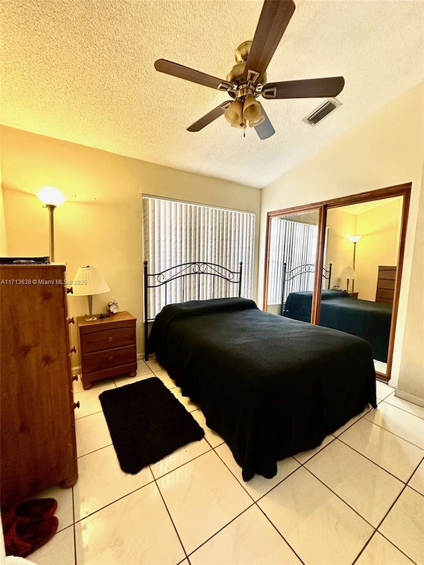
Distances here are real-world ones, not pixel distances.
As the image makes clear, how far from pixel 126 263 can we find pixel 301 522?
2.69 metres

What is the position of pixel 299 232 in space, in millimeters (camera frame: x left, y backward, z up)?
(-1373, -3451, 783)

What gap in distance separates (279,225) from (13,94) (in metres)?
3.42

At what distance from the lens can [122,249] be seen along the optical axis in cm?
272

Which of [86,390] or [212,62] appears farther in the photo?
[86,390]

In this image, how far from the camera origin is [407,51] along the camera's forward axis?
1794 mm

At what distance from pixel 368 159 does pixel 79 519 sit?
12.6 ft

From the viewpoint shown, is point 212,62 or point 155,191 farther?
point 155,191

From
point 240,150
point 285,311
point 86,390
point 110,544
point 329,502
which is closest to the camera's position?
point 110,544

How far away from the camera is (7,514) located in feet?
3.53

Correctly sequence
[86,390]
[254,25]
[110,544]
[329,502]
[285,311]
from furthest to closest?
[285,311]
[86,390]
[254,25]
[329,502]
[110,544]

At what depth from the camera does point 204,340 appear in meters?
1.92

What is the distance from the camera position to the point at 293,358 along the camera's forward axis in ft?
4.98

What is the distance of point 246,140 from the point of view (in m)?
2.58

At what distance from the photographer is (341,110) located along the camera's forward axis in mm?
2303

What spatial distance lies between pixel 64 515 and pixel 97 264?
2.11m

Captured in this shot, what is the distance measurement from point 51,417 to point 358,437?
2102 millimetres

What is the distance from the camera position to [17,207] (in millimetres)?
2117

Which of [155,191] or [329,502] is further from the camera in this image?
[155,191]

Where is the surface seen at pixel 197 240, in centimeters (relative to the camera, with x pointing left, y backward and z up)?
(22, -330, 63)

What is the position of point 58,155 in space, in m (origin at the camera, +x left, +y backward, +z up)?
(1.59, -2.27, 1.31)

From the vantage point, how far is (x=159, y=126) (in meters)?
2.22

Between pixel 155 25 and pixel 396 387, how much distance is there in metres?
3.70
